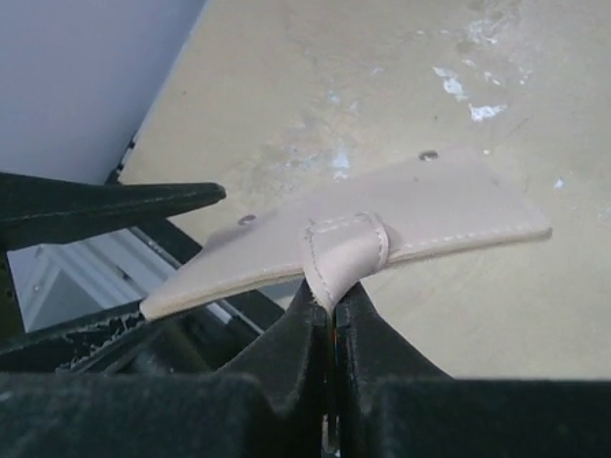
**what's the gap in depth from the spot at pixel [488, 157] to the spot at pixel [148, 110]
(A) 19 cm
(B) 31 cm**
A

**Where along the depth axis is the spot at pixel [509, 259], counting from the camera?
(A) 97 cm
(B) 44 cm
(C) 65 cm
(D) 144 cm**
B

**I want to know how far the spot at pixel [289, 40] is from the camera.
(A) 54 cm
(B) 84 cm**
A

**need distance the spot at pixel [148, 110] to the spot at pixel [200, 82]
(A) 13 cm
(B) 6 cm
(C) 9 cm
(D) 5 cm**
C

